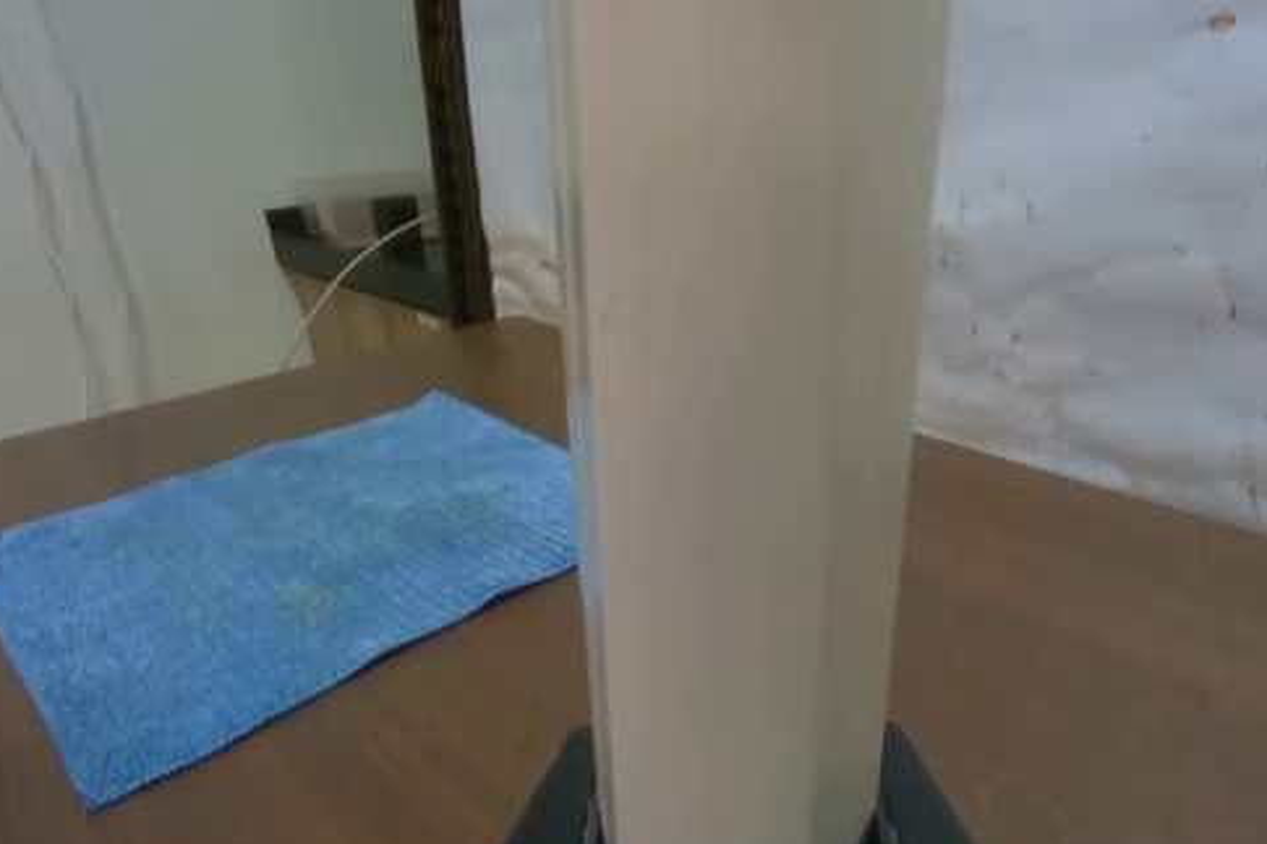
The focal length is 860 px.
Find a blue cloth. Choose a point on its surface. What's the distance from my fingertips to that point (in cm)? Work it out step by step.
Where the fingertips would meet: pixel (732, 741), depth ≈ 9.9 cm
Blue cloth: pixel (202, 597), depth ≈ 43.1 cm
Ahead = object depth - fingertip depth = 43.1 - 9.9 = 33.2 cm
Right of the fingertips ≈ -26.7 cm
Down from the fingertips ≈ 3.0 cm
Straight-line distance = √(ahead² + right² + down²) = √(33.2² + (-26.7)² + 3.0²) = 42.7 cm
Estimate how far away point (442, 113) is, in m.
0.864
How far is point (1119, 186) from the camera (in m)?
0.450
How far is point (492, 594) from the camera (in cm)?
41.9
